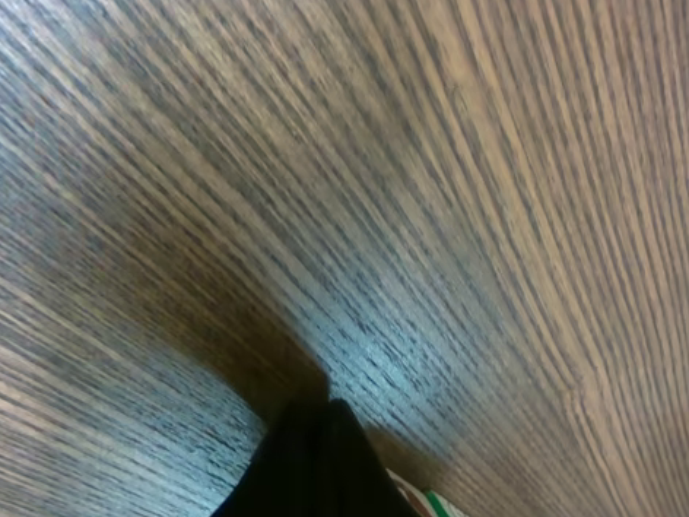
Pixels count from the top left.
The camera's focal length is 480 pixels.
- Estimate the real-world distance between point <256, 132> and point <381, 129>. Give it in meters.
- I get 0.020 meters.
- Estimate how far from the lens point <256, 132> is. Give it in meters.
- I'd say 0.070 meters.
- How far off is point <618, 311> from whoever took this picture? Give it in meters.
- 0.121 meters from the camera.
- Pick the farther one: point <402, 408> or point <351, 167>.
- It would be point <402, 408>.
